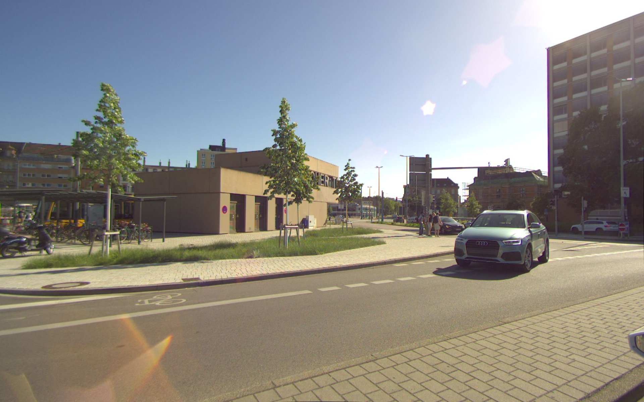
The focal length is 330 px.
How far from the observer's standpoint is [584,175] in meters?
46.9

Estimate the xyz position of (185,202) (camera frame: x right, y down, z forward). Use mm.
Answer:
(-10280, -84, 24411)

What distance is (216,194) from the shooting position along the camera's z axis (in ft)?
76.3

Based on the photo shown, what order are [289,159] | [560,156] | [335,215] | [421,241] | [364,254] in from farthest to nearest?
1. [335,215]
2. [560,156]
3. [421,241]
4. [289,159]
5. [364,254]

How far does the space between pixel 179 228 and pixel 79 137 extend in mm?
14170

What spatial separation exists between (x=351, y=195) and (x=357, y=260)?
17021 millimetres

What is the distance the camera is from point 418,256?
37.5 feet

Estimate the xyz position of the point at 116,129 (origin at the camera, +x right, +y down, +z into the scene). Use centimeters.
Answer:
(-698, -238, 1111)

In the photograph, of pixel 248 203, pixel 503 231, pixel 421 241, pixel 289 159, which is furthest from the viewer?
pixel 248 203

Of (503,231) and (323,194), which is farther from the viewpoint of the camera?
(323,194)

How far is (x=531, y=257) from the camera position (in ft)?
29.4

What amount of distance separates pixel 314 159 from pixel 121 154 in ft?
87.1

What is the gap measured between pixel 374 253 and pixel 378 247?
8.60 feet

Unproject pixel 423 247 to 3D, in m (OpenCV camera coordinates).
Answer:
(4.06, 1.73, 13.52)

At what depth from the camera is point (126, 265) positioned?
30.8 ft

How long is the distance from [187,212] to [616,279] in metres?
23.8

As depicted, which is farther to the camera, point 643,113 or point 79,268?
point 643,113

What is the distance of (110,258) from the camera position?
10476 mm

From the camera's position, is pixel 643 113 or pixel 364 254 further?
pixel 643 113

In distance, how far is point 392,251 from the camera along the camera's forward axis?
39.9 ft

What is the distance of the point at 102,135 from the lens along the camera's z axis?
10768 mm

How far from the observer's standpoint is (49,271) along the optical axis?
27.7 ft

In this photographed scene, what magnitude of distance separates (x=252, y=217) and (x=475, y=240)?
796 inches
